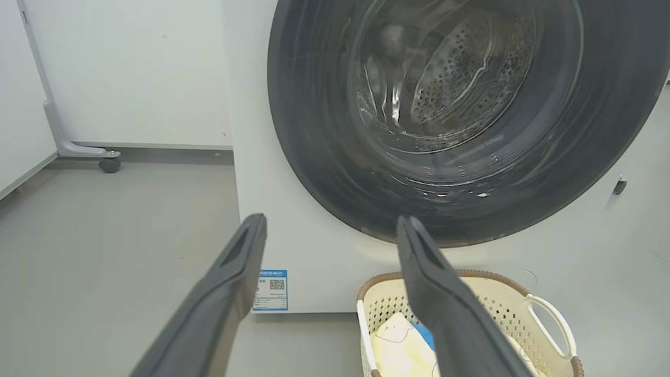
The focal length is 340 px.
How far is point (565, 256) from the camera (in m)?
0.595
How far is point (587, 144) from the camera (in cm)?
44.9
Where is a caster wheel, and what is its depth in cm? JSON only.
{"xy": [110, 165], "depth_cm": 108.7}
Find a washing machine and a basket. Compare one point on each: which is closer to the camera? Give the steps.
Washing machine: at (450, 57), depth: about 46.1 cm
Basket: at (511, 311), depth: about 56.7 cm
Comparison: 46.1 < 56.7
Answer: washing machine
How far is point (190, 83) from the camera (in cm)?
104.6
